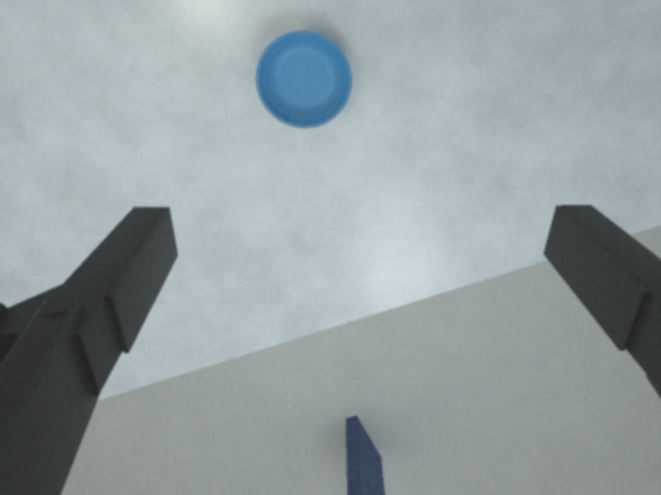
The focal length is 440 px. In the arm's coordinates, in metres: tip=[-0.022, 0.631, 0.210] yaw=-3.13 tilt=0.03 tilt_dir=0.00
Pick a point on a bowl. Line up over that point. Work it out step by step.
Bowl: at (304, 79)
Going straight down, the gripper lands at: (344, 59)
Error right in the picture ~ -0.034 m
Error up in the picture ~ -0.020 m
Picture right, in the arm's axes = (cos(yaw), sin(yaw)) = (cos(-3.13), sin(-3.13)) = (-1.000, -0.012)
Picture up, in the arm's axes = (-sin(yaw), cos(yaw)) = (0.012, -1.000)
Move = error right * picture right + error up * picture up = -0.034 * (-1.000, -0.012) + (-0.020) * (0.012, -1.000) = (0.034, 0.020) m
Goal = tip + move = (-0.022, 0.631) + (0.034, 0.020) = (0.012, 0.651) m
Distance to move = sqrt(0.034**2 + 0.020**2) = 0.039 m
Lined up to begin with (within 0.02 m)? 0.039 >= 0.02, so no
